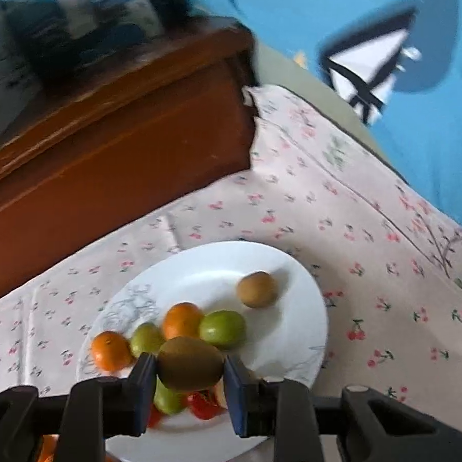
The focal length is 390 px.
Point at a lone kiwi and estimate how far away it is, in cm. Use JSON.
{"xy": [258, 289], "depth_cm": 28.5}
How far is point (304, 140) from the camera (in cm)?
31.5
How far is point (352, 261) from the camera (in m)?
0.29
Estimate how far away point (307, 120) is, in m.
0.29
